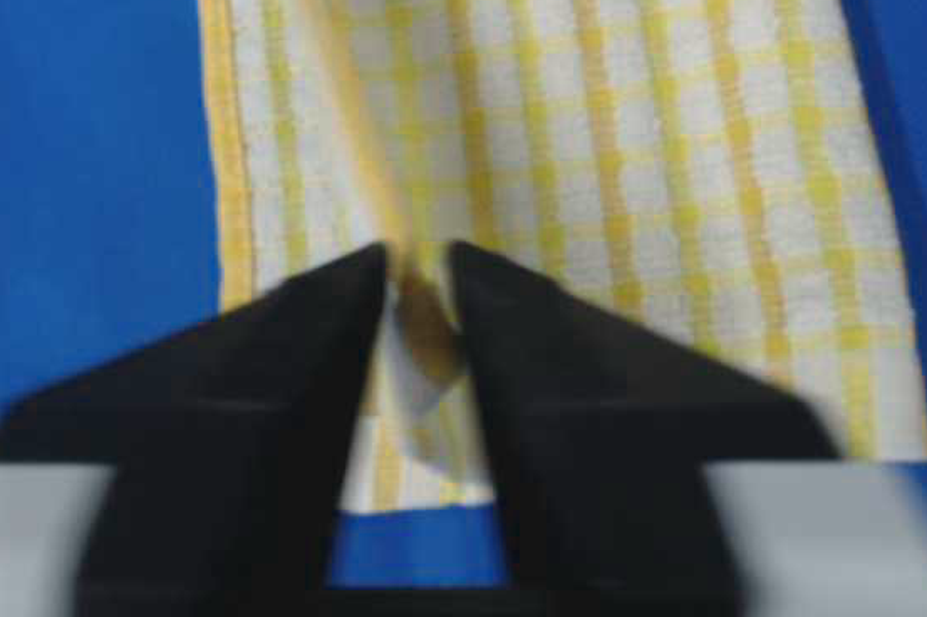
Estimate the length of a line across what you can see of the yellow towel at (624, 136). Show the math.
Physical span: about 13.3 cm
Edges: (212, 136), (872, 136)
Apparent span = 872 - 212 = 660 px
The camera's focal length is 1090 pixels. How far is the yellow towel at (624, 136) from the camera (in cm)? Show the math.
Distance = focal length * physical span / apparent span = 1090 * 13.3 / 660 = 22.0 cm
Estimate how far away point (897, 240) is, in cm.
20.2
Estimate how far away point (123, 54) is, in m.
0.253
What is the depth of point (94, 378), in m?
0.094
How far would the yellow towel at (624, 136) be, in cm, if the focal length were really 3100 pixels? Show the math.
Distance = focal length * physical span / apparent span = 3100 * 13.3 / 660 = 62.5 cm
